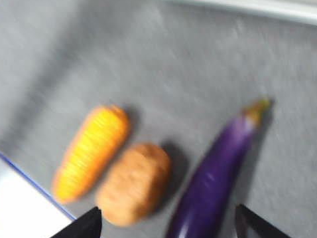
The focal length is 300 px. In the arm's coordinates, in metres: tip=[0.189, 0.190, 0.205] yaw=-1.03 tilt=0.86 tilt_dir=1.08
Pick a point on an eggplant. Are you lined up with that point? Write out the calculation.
Eggplant: pixel (209, 192)
Going straight down, the gripper lands at: (270, 236)
Offset right in the picture ≈ -0.043 m
Offset up in the picture ≈ 0.037 m
Picture right, in the arm's axes = (cos(yaw), sin(yaw)) = (cos(-1.03), sin(-1.03)) = (0.515, -0.857)
Picture up, in the arm's axes = (-sin(yaw), cos(yaw)) = (0.857, 0.515)
Move = offset right × picture right + offset up × picture up = -0.043 × (0.515, -0.857) + 0.037 × (0.857, 0.515) = (0.010, 0.056) m
Goal = tip + move = (0.189, 0.190) + (0.010, 0.056) = (0.199, 0.246) m
Distance to move = √(0.010² + 0.056²) = 0.057 m
Lined up (within 0.02 m)? 0.057 ≥ 0.02, so no
